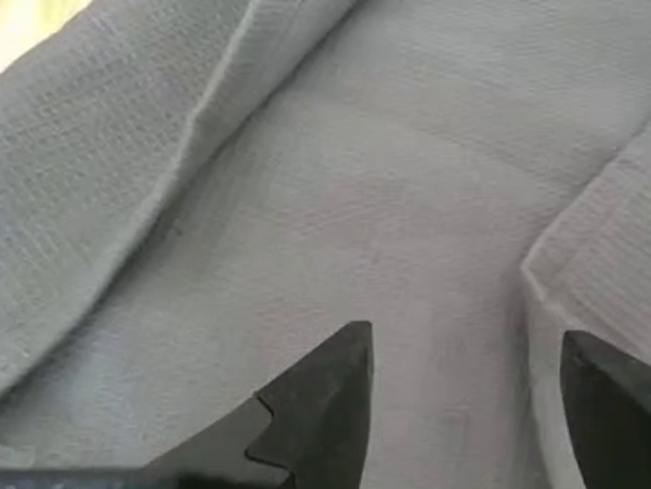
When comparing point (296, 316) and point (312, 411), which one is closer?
point (312, 411)

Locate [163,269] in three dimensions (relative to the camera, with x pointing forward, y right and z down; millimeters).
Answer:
(199, -51, 8)

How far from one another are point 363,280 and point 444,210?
0.037 metres

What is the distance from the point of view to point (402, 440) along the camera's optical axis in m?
0.179

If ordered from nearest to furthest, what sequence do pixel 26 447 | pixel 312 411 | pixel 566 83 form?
1. pixel 312 411
2. pixel 26 447
3. pixel 566 83

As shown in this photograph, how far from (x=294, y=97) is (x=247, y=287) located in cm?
7.2

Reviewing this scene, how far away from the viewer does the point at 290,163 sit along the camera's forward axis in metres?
0.209

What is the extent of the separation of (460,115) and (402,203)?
42 mm

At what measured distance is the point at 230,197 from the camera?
207 millimetres

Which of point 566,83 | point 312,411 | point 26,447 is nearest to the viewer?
point 312,411

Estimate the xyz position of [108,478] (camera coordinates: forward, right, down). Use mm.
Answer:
(37, -13, 14)

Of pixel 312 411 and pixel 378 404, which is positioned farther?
pixel 378 404

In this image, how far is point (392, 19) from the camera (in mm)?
227

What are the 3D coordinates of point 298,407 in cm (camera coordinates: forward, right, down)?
(7.3, -0.3, 2.0)

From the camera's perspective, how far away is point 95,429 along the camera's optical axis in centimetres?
18.1

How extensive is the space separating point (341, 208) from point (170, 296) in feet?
0.202

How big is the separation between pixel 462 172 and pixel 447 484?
4.10 inches

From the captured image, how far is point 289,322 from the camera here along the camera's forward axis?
19.2 centimetres

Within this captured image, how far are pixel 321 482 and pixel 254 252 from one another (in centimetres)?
13.5

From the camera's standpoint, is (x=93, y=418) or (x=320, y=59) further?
(x=320, y=59)

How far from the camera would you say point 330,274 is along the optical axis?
0.648 feet

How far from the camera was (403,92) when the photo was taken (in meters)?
0.218

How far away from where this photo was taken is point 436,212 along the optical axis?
203 millimetres
